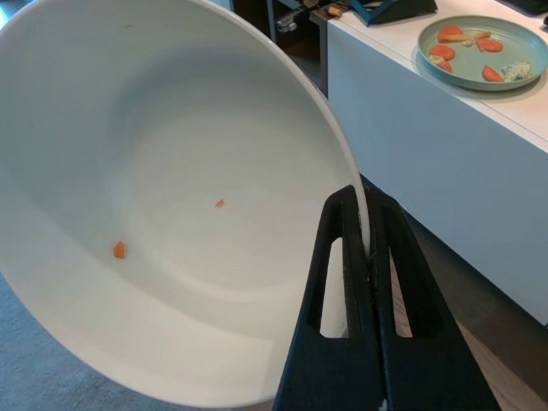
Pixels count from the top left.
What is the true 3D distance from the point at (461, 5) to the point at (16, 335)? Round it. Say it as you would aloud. forty-one inches
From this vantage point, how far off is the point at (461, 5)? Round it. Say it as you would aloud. thirty inches
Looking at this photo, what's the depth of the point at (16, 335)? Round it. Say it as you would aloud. thirty-five inches
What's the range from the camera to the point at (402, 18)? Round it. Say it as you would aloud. thirty inches
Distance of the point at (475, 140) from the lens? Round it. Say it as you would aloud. twenty-four inches
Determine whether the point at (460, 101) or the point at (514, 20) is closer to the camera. the point at (460, 101)
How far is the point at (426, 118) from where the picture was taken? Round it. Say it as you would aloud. twenty-seven inches
